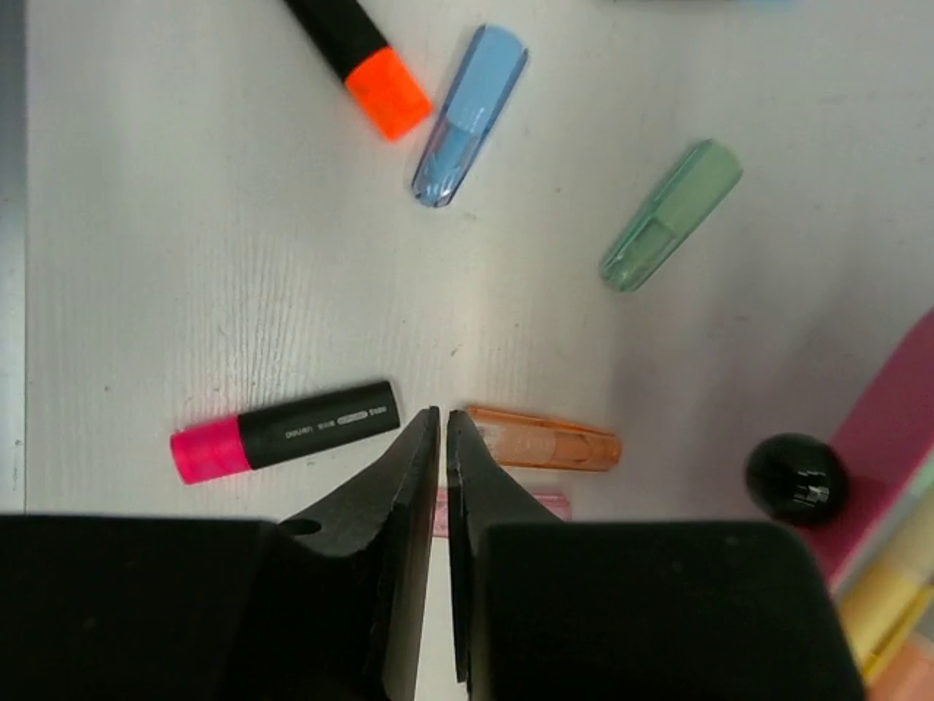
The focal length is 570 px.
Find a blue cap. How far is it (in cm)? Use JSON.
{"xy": [470, 114], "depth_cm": 25.8}
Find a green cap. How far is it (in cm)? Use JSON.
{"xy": [672, 215], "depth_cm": 27.4}
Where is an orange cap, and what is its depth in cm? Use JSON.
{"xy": [543, 438], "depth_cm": 28.1}
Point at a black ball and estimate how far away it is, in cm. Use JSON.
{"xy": [796, 478], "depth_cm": 17.7}
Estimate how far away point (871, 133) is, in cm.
29.1
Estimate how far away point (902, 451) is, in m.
0.167
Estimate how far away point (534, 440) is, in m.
0.280
